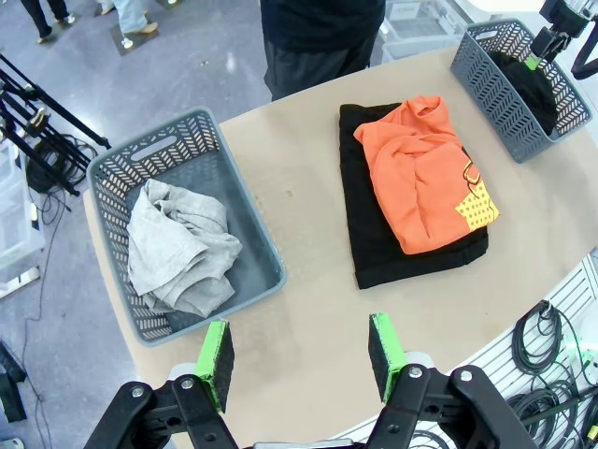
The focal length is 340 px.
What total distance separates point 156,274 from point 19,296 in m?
1.602

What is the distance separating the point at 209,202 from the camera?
0.523 m

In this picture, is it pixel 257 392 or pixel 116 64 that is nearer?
pixel 257 392

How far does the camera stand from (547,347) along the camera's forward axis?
0.645 meters

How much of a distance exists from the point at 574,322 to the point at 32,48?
3513 millimetres

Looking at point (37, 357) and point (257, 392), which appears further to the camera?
point (37, 357)

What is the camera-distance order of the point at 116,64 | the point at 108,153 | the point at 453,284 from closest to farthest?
1. the point at 108,153
2. the point at 453,284
3. the point at 116,64

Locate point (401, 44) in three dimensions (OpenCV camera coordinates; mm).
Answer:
(563, -987, 1601)

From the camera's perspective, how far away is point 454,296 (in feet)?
1.787

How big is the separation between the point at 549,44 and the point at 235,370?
0.782 meters

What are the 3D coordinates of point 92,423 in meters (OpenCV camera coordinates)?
(-0.980, 0.943, 1.209)

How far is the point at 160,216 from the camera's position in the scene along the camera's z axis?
0.474 meters

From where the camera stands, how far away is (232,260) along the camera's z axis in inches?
19.81

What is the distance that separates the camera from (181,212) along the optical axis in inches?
20.11

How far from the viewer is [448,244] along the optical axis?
20.96 inches

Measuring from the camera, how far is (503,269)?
0.557 metres

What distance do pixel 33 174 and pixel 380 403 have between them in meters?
1.975

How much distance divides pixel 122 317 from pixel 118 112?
152.1 centimetres

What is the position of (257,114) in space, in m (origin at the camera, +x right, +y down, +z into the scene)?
(-0.078, -0.215, 0.628)

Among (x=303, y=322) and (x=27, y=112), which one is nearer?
(x=303, y=322)

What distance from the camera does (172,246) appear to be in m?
0.457

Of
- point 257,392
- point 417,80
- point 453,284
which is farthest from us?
point 417,80

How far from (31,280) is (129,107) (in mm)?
1079
